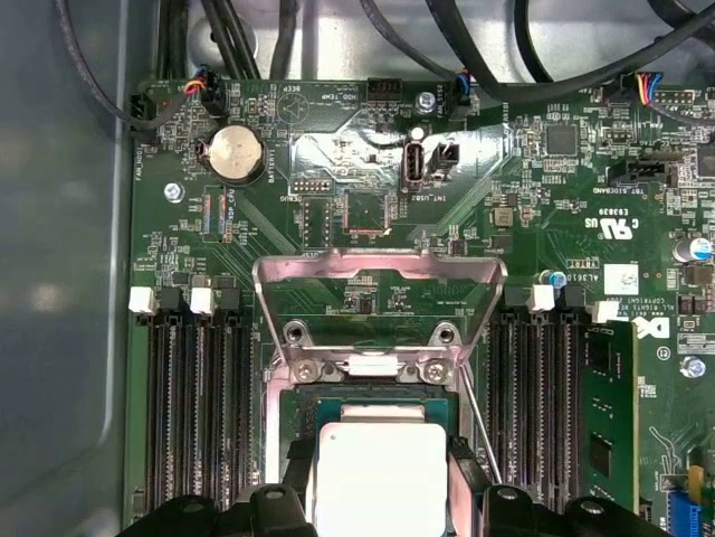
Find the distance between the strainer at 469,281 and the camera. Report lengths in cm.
I can't find the strainer in this picture.
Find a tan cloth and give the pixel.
I can't answer that: there isn't a tan cloth in the photo.
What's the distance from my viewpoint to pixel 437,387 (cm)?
16 centimetres.
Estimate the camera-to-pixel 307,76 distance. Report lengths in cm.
18 centimetres.
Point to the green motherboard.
537,191
